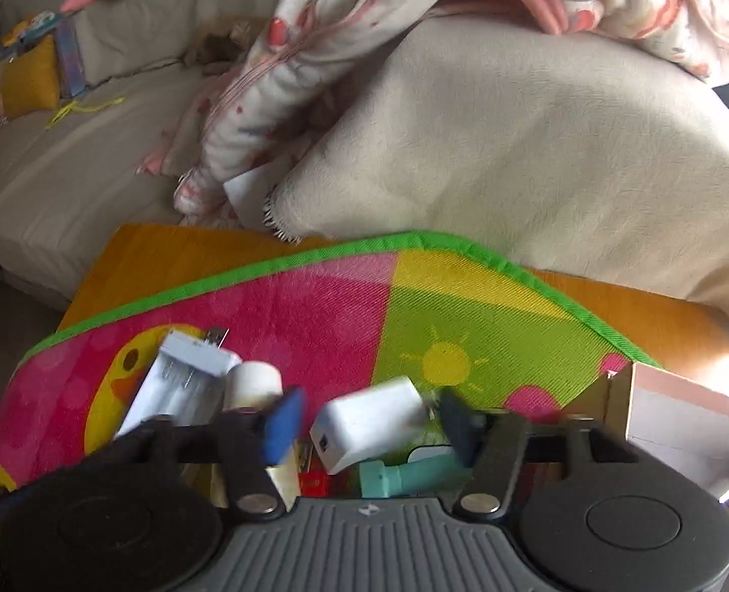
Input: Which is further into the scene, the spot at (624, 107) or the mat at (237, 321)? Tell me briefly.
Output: The mat at (237, 321).
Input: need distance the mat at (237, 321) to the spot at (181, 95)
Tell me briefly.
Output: Roughly 58.8 centimeters.
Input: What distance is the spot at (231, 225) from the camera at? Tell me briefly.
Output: Depth: 28.1 centimeters.
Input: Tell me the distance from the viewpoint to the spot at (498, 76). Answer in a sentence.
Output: The depth is 14.8 centimeters.
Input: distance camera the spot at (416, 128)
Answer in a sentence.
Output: I'd estimate 17.5 centimeters.
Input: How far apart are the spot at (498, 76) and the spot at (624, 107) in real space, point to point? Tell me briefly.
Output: Close to 6.5 centimeters.
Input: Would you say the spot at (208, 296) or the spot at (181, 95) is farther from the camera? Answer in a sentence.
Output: The spot at (181, 95) is deeper.
